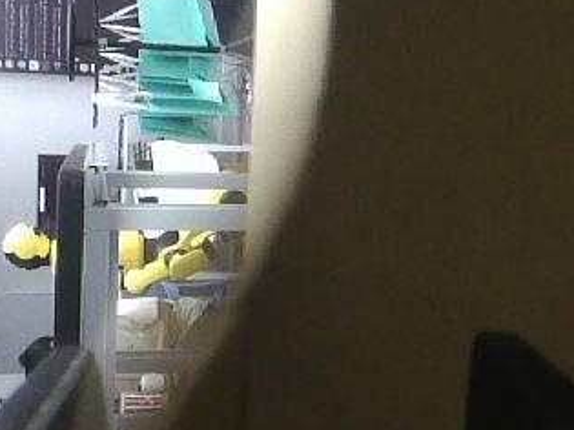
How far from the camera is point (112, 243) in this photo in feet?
5.890

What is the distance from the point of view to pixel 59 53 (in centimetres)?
535.3

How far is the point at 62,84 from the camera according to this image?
5439 millimetres

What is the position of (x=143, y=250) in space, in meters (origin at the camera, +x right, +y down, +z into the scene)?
(-0.574, 0.141, 3.594)

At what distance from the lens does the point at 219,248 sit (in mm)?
3539

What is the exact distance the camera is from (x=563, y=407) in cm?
9.6

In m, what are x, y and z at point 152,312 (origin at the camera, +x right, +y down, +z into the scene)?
(-0.562, 0.405, 3.770)

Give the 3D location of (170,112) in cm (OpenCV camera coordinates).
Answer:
(-44.4, -39.3, 340.6)

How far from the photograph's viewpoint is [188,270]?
3.513 meters

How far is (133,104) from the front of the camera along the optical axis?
3410 mm

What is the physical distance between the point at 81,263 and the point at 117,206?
138 millimetres

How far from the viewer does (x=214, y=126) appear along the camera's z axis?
11.553 feet

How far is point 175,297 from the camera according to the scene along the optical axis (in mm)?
3794
